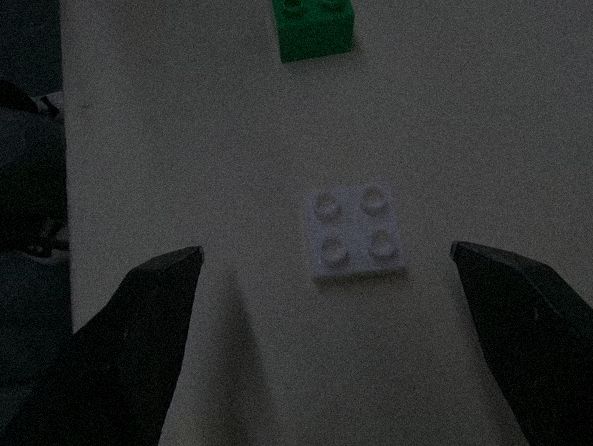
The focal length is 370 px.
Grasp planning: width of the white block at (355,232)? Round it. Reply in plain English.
My estimate is 3 centimetres.

